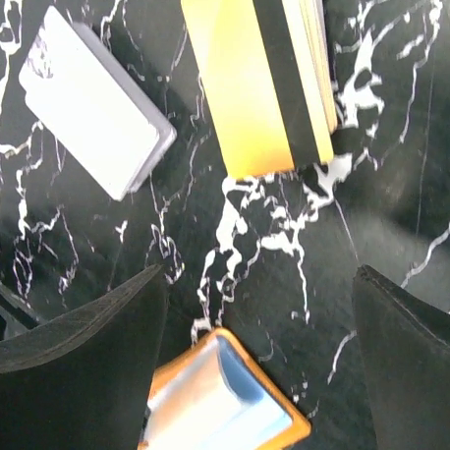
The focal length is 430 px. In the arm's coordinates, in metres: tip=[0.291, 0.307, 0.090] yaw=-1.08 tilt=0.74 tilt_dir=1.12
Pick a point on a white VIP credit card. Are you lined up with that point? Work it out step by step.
White VIP credit card: at (90, 105)
Going straight down, the gripper lands at: (329, 217)
Error right in the image ≈ -0.129 m
Error up in the image ≈ 0.053 m
Image right, in the arm's axes = (cos(yaw), sin(yaw)) = (cos(-1.08), sin(-1.08)) = (0.471, -0.882)
Image up, in the arm's axes = (-sin(yaw), cos(yaw)) = (0.882, 0.471)
Move = error right × image right + error up × image up = -0.129 × (0.471, -0.882) + 0.053 × (0.882, 0.471) = (-0.014, 0.139) m
New position = tip + move = (0.291, 0.307) + (-0.014, 0.139) = (0.277, 0.446) m
Distance to move = √((-0.014)² + 0.139²) = 0.140 m
Lined up (within 0.02 m)? 0.140 ≥ 0.02, so no
